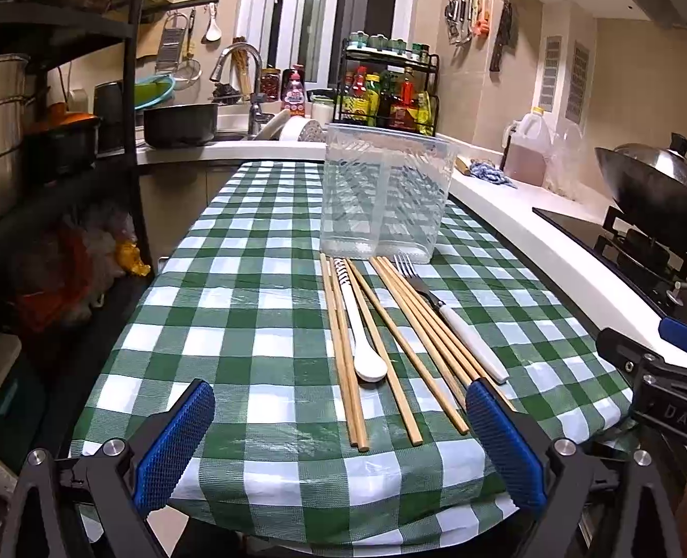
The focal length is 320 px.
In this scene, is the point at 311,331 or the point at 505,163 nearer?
the point at 311,331

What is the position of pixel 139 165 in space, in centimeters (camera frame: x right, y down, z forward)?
(-57.9, -32.9, 72.9)

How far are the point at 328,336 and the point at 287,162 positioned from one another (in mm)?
674

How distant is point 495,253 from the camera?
1.485ft

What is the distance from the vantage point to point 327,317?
0.283 m

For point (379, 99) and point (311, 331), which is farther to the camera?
point (379, 99)

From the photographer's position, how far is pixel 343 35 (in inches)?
44.96

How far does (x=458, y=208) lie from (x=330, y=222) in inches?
14.89

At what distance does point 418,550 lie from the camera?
14.5cm

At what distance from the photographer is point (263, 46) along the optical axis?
1159mm

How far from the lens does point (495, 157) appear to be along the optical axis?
0.943m

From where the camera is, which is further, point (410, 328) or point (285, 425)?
point (410, 328)

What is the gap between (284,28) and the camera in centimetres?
110.0

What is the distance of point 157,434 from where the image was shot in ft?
0.233

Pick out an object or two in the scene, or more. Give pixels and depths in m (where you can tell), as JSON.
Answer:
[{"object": "clear plastic two-compartment utensil holder", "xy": [385, 195]}, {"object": "green checked tablecloth", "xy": [238, 316], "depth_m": 0.266}, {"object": "white-handled fork", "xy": [455, 319], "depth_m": 0.280}, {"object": "white spoon", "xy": [361, 332], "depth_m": 0.258}]

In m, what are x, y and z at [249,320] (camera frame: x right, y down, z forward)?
(-0.081, 0.036, 0.265)

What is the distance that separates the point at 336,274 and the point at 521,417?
0.887 ft

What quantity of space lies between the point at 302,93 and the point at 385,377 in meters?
1.261
